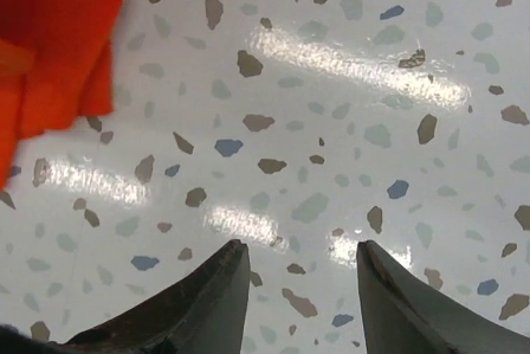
[request] Compute the distance from the fingertips to the orange cloth at (20,0).
Options: 17.9 in | 10.8 in
[reply] 10.8 in
